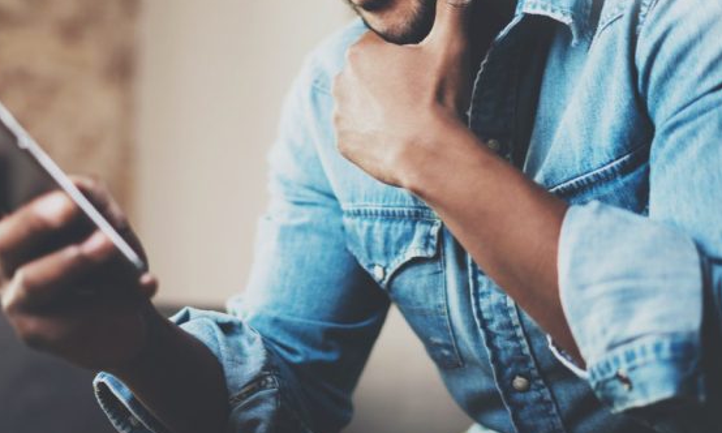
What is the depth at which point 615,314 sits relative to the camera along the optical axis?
0.63 m

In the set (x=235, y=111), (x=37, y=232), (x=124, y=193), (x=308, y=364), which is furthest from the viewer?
(x=124, y=193)

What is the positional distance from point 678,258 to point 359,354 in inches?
18.6

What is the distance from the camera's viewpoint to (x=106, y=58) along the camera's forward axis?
117 inches

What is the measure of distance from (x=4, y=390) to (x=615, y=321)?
0.88 metres

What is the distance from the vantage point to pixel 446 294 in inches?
37.5

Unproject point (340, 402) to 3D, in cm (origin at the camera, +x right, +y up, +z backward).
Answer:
(-2, -19, -101)

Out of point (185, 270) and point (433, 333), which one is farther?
point (185, 270)

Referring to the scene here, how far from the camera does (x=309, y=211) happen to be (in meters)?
1.07

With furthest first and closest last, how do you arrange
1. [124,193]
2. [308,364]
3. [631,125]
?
[124,193] > [308,364] > [631,125]

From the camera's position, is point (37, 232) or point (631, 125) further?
point (631, 125)

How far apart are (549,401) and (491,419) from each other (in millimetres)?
93

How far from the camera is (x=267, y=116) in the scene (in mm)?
2282

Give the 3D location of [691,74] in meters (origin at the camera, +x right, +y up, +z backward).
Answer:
(0.25, 0.11, -0.74)

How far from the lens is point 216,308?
140 cm

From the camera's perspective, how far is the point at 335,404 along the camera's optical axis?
100cm

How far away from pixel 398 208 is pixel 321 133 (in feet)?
0.46

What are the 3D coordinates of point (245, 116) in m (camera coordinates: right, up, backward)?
(-0.28, 0.24, -2.37)

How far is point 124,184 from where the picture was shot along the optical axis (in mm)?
2950

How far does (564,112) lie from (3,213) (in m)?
0.49

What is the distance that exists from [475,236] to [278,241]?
38cm

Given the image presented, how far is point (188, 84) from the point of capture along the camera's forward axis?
8.79ft

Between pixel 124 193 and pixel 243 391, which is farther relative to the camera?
pixel 124 193
